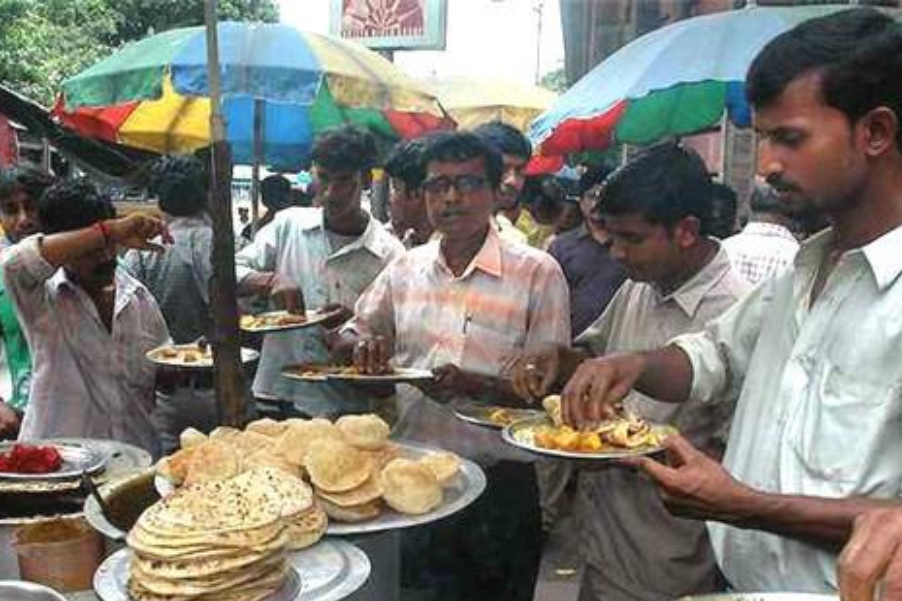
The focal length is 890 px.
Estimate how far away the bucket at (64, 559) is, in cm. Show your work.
Endpoints: (14, 550), (106, 550)
Actual size ≈ 23.0 cm
Apparent size = 106 − 14 = 92 px
Distance = focal length × actual size / apparent size = 890 × 23.0 / 92 = 222.5 cm
